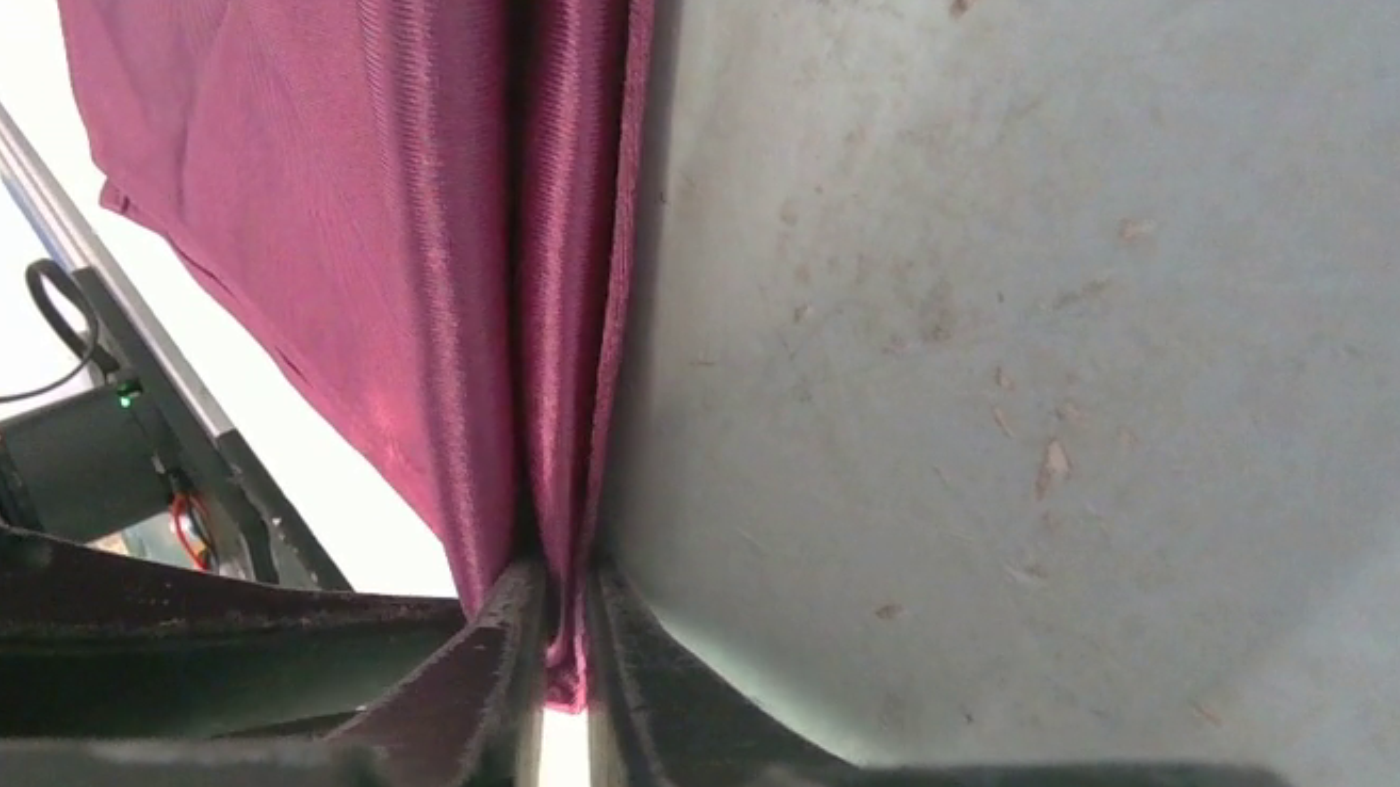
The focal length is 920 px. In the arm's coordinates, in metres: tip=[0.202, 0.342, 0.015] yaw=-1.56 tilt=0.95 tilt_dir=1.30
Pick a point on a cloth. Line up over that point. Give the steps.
Cloth: at (367, 231)
Going straight down, the gripper lands at: (567, 569)
Offset right in the picture ~ -0.061 m
Offset up in the picture ~ 0.037 m
Picture right, in the arm's axes = (cos(yaw), sin(yaw)) = (cos(-1.56), sin(-1.56)) = (0.011, -1.000)
Picture up, in the arm's axes = (-sin(yaw), cos(yaw)) = (1.000, 0.011)
Move = offset right * picture right + offset up * picture up = -0.061 * (0.011, -1.000) + 0.037 * (1.000, 0.011) = (0.036, 0.061) m
Goal = tip + move = (0.202, 0.342) + (0.036, 0.061) = (0.238, 0.403) m
Length of the move = sqrt(0.036**2 + 0.061**2) = 0.071 m
Already lined up (within 0.02 m)? 0.071 >= 0.02, so no
